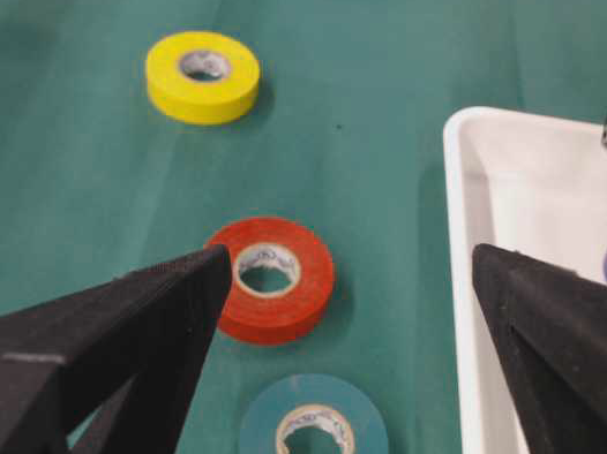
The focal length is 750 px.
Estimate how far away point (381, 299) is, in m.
0.416
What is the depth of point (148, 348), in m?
0.112
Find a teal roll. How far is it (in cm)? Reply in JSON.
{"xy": [311, 433], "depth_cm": 35.7}
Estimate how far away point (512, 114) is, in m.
0.469
